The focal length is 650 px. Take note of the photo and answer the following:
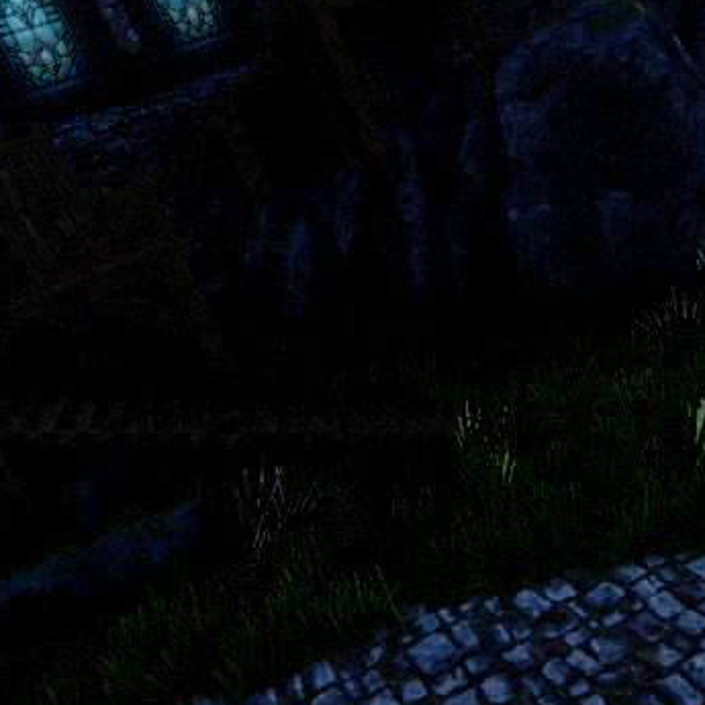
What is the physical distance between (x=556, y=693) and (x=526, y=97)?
1042 centimetres

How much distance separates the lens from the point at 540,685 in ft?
18.8

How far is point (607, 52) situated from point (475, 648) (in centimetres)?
1035

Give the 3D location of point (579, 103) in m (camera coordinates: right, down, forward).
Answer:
(4.44, -4.84, 11.85)

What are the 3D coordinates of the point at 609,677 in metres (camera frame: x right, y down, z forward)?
(2.23, 2.75, 5.56)

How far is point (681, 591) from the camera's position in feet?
20.3

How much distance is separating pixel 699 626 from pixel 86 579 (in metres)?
6.87

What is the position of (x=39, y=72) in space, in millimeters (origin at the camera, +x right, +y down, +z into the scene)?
(-6077, -5624, 13510)

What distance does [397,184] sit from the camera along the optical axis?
14.0 m

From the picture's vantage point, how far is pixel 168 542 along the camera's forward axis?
8.81 metres

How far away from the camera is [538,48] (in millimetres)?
11787

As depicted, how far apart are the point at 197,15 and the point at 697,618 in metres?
14.3

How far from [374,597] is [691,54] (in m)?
16.1

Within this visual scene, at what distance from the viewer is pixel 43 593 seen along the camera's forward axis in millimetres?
8436

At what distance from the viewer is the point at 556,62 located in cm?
1170

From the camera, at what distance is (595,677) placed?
5606 mm

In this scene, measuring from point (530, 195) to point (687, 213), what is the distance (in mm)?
3264

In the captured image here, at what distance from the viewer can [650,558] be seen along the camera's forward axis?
22.2 ft
